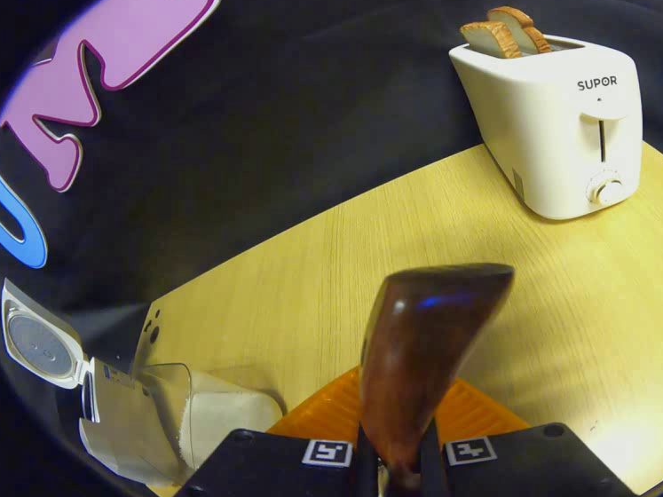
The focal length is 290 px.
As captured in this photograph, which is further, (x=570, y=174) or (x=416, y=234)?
(x=416, y=234)

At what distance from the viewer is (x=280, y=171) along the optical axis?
0.363 meters

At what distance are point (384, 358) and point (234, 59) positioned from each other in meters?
0.314

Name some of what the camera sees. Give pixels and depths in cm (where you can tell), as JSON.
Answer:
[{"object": "tub", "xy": [207, 414], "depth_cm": 29.4}, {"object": "white toaster", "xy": [556, 124], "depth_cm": 12.9}, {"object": "rice cooker", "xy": [108, 409]}, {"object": "dark wooden spoon", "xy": [420, 359], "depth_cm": 5.8}]

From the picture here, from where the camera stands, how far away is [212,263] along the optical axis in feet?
1.739

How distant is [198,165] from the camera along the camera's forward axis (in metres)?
0.329

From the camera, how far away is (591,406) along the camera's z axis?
102 millimetres

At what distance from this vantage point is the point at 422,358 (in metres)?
0.058

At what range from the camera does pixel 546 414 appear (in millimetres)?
122

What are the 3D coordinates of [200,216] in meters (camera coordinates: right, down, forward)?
(-0.209, -0.054, 0.414)

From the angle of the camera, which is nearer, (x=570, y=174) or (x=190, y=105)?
(x=570, y=174)

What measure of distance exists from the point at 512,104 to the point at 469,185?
0.553 ft

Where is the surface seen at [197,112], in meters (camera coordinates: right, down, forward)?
(-0.161, -0.169, 0.265)

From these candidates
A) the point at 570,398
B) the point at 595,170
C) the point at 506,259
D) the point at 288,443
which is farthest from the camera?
the point at 506,259

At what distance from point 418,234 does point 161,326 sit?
2.133 feet

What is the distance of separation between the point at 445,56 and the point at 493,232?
235mm

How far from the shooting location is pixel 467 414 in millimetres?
79

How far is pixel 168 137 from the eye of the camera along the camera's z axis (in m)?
0.281
